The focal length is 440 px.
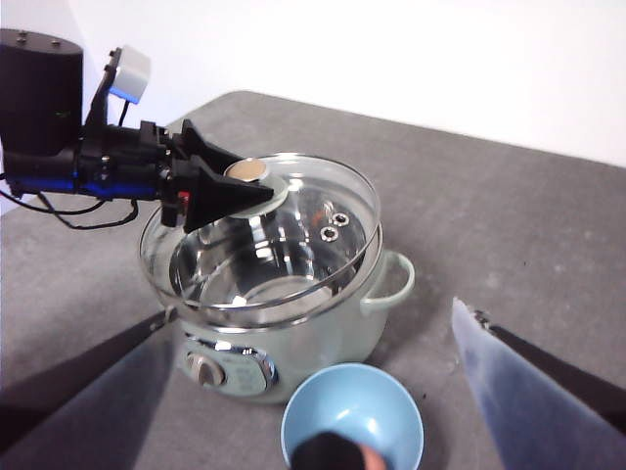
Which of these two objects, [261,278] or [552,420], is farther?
[261,278]

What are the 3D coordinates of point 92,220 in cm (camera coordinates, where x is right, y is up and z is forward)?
(-38.1, 2.2, 73.9)

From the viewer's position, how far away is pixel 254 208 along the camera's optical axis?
412mm

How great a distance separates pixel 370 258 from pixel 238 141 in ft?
1.875

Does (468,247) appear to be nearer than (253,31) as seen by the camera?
Yes

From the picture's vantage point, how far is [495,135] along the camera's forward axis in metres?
0.808

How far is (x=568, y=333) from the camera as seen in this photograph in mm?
491

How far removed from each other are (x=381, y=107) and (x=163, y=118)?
0.753m

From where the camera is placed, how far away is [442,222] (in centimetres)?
65.2

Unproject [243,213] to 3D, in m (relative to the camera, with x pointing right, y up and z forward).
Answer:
(-0.072, 0.018, 0.409)

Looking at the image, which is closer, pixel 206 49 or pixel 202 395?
pixel 202 395

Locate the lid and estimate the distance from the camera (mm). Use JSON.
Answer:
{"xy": [294, 211], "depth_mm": 521}

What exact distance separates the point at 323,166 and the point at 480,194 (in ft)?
1.028

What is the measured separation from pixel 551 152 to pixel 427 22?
1.009 ft

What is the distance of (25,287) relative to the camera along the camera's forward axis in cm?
63.0

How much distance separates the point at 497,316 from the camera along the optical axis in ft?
1.697

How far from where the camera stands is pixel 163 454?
0.430 m

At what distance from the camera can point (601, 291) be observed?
0.529 metres

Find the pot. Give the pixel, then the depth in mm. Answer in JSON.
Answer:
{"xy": [333, 348], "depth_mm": 404}
